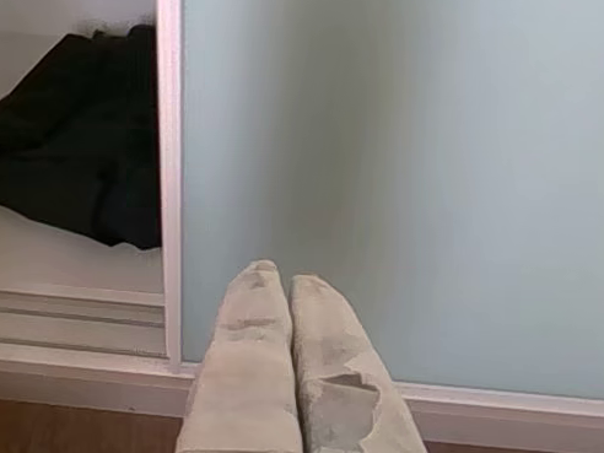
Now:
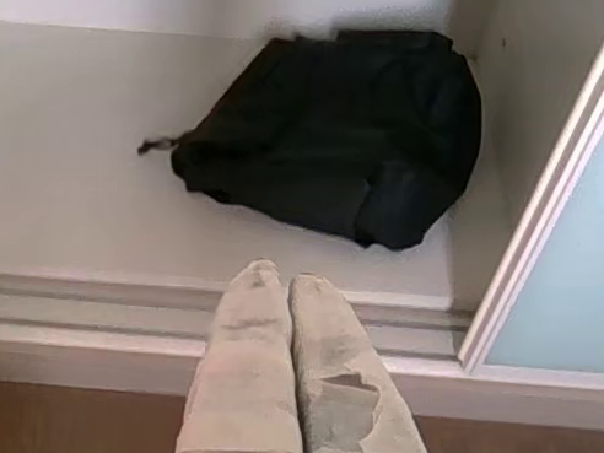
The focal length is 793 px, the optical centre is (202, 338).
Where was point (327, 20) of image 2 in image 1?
[134, 16]
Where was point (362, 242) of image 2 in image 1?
[107, 241]
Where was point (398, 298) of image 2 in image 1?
[141, 297]
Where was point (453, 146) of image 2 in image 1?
hidden
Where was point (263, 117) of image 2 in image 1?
[36, 114]
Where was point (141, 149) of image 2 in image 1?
out of view
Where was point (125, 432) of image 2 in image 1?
out of view
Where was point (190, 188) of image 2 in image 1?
out of view
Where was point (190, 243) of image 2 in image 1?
out of view
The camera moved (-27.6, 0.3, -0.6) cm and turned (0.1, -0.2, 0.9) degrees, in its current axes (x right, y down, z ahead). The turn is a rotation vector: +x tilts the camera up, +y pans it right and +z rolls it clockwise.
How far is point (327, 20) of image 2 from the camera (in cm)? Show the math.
Match in image 1: (134, 16)
Lens distortion: small
Without the rotation = (134, 16) rotated by (-0.1, 0.2, -0.9) degrees = (132, 19)
Disparity in x = 132 - 327 = -195 px
Pixels from centre = 132 - 202 = -70 px
Depth = (focal length · move right - pixels from centre · move ahead) / disparity = (793 · (-27.6) - (-70) · (-0.6)) / (-195) = (-21886.8 - 42) / (-195) = -21928.8 / (-195) = 112.5 cm
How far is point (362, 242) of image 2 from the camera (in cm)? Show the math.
Match in image 1: (107, 241)
Lens distortion: small
Without the rotation = (107, 241) rotated by (-0.1, 0.2, -0.9) degrees = (108, 244)
Disparity in x = 108 - 362 = -254 px
Pixels from centre = 108 - 202 = -94 px
Depth = (focal length · move right - pixels from centre · move ahead) / disparity = (793 · (-27.6) - (-94) · (-0.6)) / (-254) = (-21886.8 - 56.4) / (-254) = -21943.2 / (-254) = 86.4 cm
